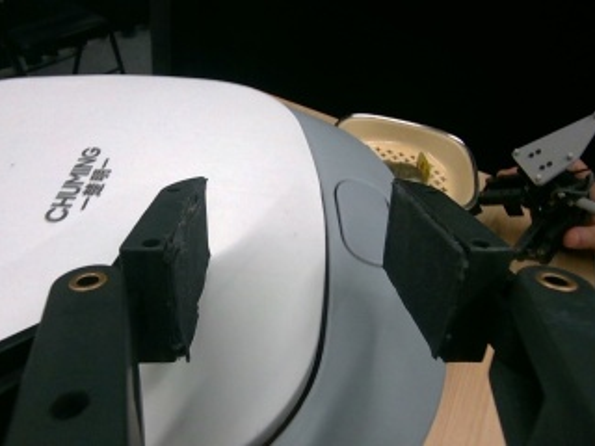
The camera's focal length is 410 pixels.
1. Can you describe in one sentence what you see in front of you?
Your black gripper fingers are over a white and grey CHUMING appliance, with a cream perforated container behind it and a hand near another mechanical device on the right.
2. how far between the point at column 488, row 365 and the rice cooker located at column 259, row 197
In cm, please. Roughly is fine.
It's about 35 centimeters.
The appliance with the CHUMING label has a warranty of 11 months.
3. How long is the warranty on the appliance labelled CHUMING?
11 months
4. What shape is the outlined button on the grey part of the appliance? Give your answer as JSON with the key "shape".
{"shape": "rounded oval"}
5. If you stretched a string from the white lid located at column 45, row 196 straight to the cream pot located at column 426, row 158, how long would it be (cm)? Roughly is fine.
Estimated: 35 centimeters.
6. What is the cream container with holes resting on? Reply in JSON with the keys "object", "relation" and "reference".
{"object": "cream container", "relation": "on", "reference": "wooden surface"}
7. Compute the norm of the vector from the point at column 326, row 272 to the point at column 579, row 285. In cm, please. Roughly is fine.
Estimated: 6 centimeters.
